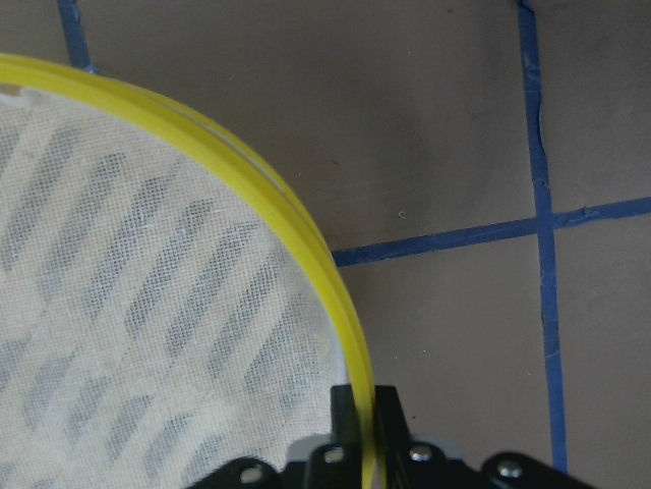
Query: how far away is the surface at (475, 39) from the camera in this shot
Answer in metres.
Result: Roughly 0.261 metres
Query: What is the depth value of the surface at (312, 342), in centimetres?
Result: Roughly 16.8 centimetres
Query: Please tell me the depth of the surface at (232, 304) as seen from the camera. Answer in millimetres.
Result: Roughly 167 millimetres
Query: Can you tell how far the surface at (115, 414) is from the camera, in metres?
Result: Roughly 0.174 metres
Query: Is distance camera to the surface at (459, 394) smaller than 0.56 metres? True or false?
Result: True
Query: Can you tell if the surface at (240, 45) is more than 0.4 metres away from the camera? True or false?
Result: False
